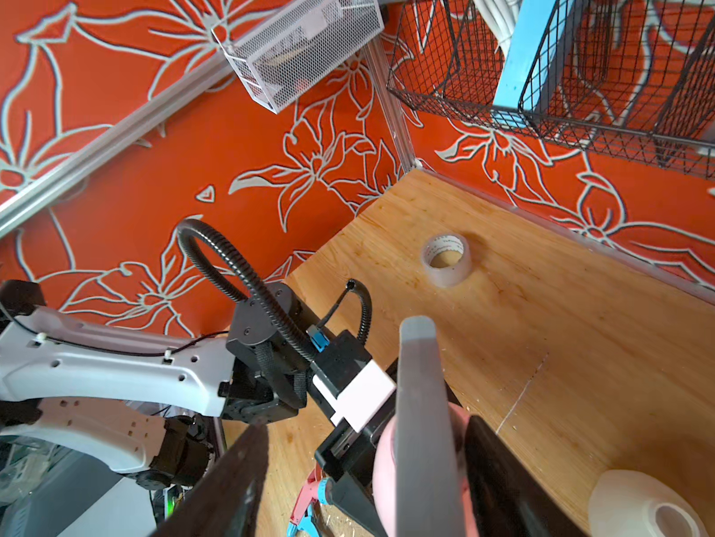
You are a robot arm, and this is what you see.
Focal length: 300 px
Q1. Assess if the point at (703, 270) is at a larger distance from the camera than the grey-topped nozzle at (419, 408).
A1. yep

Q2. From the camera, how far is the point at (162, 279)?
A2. 70.0 cm

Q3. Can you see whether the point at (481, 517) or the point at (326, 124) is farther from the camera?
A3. the point at (326, 124)

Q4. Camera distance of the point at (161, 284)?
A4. 70.4 cm

